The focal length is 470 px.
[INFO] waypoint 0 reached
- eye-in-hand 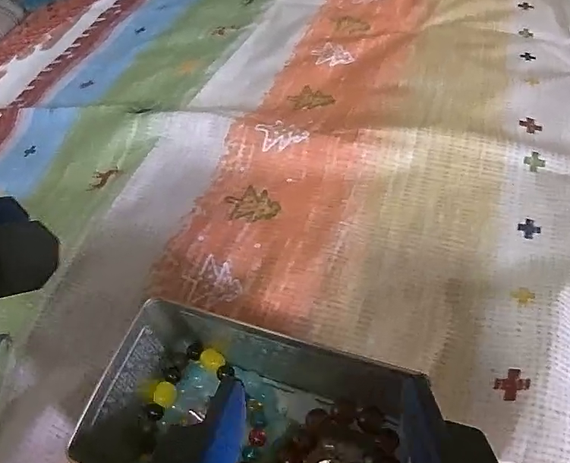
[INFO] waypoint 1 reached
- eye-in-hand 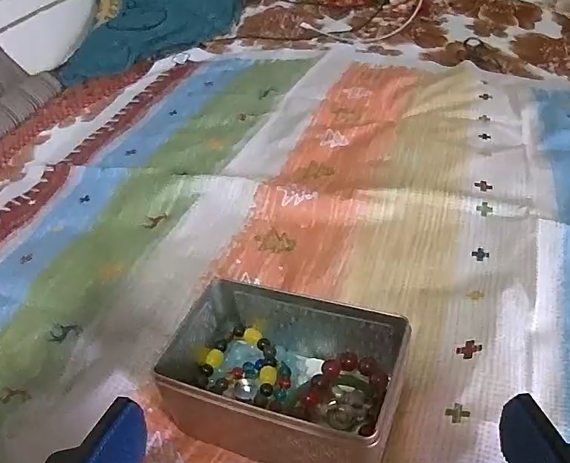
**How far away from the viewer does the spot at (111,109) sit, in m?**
0.767

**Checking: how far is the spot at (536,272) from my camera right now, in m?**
0.365

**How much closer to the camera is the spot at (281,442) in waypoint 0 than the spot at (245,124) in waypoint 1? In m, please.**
0.414

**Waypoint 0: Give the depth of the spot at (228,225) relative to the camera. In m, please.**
0.321

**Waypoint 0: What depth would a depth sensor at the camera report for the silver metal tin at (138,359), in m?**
0.215

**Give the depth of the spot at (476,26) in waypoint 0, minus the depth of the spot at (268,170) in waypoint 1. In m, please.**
-0.099

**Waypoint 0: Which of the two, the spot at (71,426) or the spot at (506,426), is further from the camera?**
spot at (71,426)

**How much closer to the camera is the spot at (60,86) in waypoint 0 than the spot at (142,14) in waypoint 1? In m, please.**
0.472

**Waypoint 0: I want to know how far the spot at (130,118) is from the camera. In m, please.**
0.406

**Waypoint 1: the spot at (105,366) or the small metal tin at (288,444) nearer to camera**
small metal tin at (288,444)

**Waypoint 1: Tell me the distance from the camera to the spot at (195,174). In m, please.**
0.541

